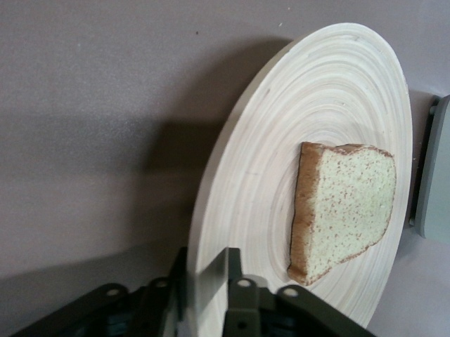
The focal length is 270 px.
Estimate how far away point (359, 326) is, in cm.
9.1
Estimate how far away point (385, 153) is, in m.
0.270
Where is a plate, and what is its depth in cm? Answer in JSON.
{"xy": [333, 89], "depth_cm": 21.2}
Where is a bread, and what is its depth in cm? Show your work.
Position in the image: (346, 182)
Edge pixels: (338, 264), (349, 145)
Apparent size = √((349 - 338)² + (264 - 145)²) = 120 px
Physical size ≈ 10.8 cm
Distance from the camera = focal length × physical size / apparent size = 270 × 10.8 / 120 = 24.3 cm
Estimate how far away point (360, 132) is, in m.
0.258
